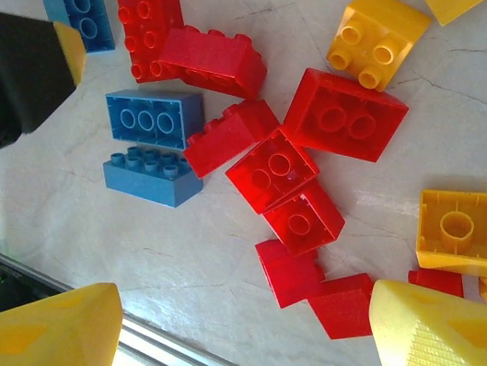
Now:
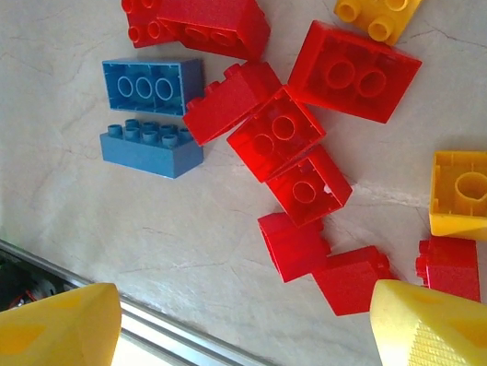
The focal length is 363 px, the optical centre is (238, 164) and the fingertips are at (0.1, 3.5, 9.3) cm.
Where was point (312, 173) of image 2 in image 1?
[306, 207]
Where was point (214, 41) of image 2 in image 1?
[214, 81]
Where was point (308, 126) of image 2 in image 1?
[303, 165]
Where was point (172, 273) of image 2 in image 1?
[172, 292]
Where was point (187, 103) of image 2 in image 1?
[187, 138]
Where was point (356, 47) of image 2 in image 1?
[347, 96]
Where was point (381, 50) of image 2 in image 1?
[370, 98]
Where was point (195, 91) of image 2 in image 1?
[195, 125]
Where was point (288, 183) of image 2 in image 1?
[284, 215]
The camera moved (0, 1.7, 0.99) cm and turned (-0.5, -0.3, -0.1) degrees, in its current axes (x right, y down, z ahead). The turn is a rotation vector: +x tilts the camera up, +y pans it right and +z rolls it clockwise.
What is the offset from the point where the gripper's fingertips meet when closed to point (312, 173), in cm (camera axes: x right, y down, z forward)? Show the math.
Same point in image 1: (306, 207)
Lens distortion: small
With the camera's turn undone = (306, 207) rotated by (0.5, 0.3, 0.1) degrees = (308, 204)
Parallax in y = 204 - 173 = 31 px
Pixels from centre = 204 - 164 = 40 px
Depth = (focal length × move down - pixels from centre × move ahead) / parallax = (363 × 1.7 - 40 × 0.99) / 31 = (617.1 - 39.6) / 31 = 577.5 / 31 = 18.6 cm
Right of the camera = (x - centre x) × depth / focal length = (312 - 238) × 18.6 / 363 = 3.8 cm
Down from the camera = (y - centre y) × depth / focal length = (173 - 164) × 18.6 / 363 = 0.5 cm
From the fingertips = (right, down, depth) - fingertips = (3.8, 0.5, 18.6) - (0.1, 3.5, 9.3) = (3.7, -3.0, 9.3) cm
If I closed now, would that point be between the fingertips? no
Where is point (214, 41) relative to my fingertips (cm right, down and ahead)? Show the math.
Same point in image 1: (214, 81)
Lens distortion: small
With the camera's turn undone = (214, 81) rotated by (0.5, 0.3, 0.1) degrees = (216, 78)
Parallax in y = 78 - 41 = 37 px
Pixels from centre = 78 - 164 = -86 px
Depth = (focal length × move down - pixels from centre × move ahead) / parallax = (363 × 1.7 - (-86) × 0.99) / 37 = (617.1 - (-85.14)) / 37 = 702.24 / 37 = 19.0 cm
Right of the camera = (x - centre x) × depth / focal length = (214 - 238) × 19.0 / 363 = -1.3 cm
Down from the camera = (y - centre y) × depth / focal length = (41 - 164) × 19.0 / 363 = -6.4 cm
From the fingertips = (right, down, depth) - fingertips = (-1.3, -6.4, 19.0) - (0.1, 3.5, 9.3) = (-1.4, -9.9, 9.7) cm
If I closed now, would that point be between the fingertips? no
